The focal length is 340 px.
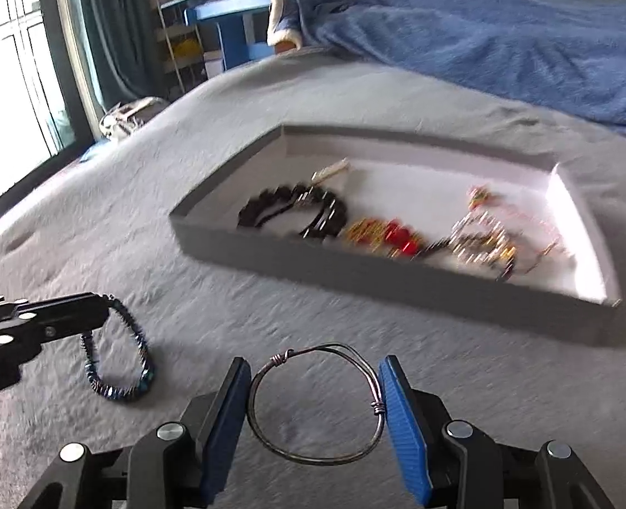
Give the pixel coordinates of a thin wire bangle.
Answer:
(316,402)

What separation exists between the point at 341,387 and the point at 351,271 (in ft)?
0.21

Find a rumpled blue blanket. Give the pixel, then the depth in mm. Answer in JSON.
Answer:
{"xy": [510, 51], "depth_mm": 636}

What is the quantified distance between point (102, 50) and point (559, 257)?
2.08 m

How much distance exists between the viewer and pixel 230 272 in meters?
0.23

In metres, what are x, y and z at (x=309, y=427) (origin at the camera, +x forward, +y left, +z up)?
(0.140, 0.002, -0.078)

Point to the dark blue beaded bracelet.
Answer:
(119,357)

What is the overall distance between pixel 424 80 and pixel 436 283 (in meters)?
0.69

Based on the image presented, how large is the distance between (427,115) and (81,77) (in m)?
1.97

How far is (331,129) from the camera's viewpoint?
33.5cm

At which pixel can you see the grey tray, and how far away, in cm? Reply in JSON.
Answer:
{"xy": [400, 285], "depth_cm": 18.1}

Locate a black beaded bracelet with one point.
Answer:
(293, 201)

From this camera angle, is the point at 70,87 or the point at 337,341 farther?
the point at 70,87

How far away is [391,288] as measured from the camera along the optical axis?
0.18m

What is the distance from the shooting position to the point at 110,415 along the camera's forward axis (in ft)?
0.48

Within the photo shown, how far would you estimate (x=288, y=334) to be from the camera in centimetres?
18.3

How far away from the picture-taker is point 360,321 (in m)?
0.18

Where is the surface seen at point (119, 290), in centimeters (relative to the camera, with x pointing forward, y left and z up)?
(22.1, 14.2, -2.4)

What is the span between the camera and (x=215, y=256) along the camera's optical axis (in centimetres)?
22.5

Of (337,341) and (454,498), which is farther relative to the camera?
(337,341)

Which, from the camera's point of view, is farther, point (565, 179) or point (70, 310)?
point (565, 179)

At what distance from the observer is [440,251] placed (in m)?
0.22
